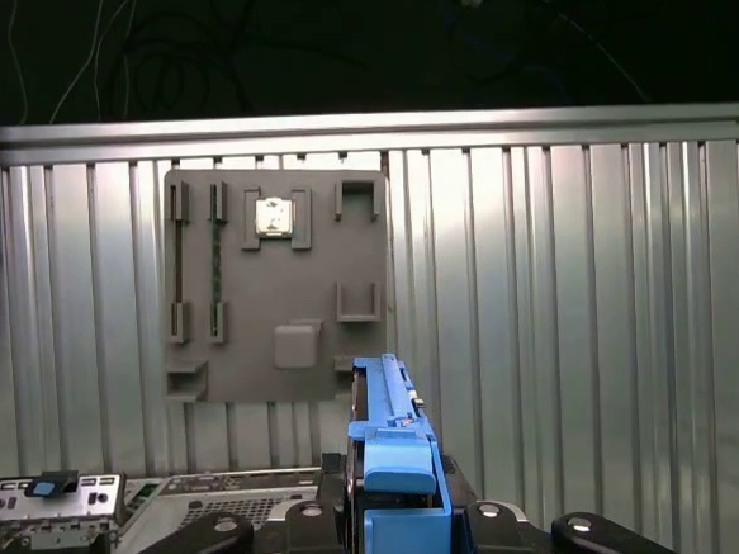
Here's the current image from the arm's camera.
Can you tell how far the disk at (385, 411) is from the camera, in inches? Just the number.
6.4
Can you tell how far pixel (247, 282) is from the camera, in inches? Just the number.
18.5
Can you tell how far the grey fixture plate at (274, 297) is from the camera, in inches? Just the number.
18.6
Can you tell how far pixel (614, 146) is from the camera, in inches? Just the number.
19.7
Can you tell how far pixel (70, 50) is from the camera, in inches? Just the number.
50.8
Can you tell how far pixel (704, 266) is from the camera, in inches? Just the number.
20.0
